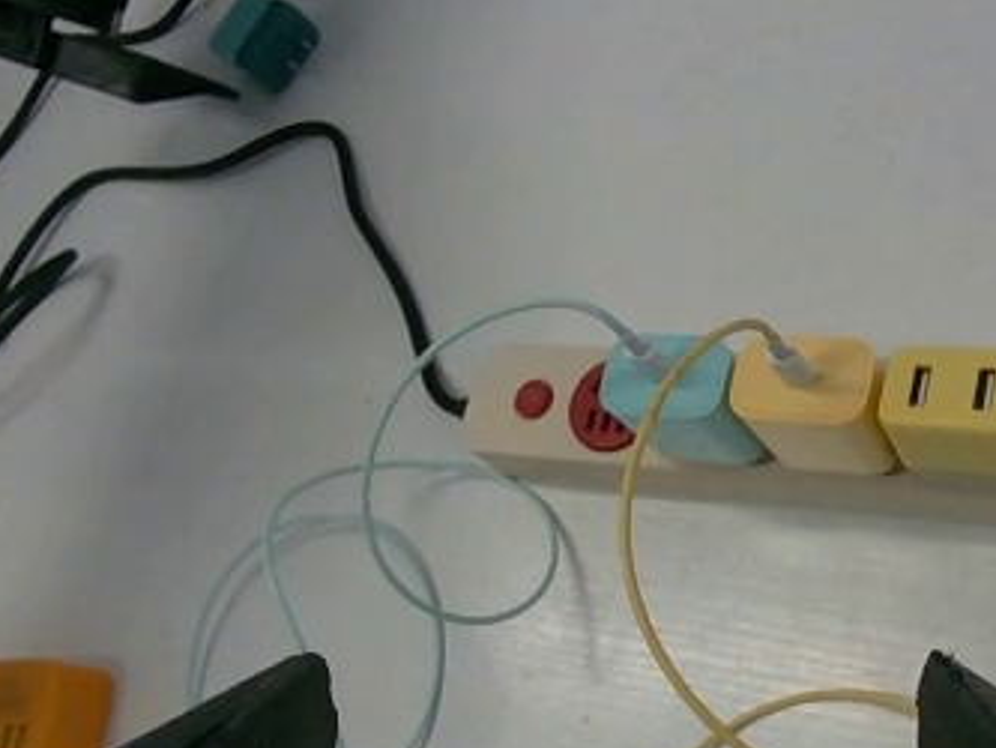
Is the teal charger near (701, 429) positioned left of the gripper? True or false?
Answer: False
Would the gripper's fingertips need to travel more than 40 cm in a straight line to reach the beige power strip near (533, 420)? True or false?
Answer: False
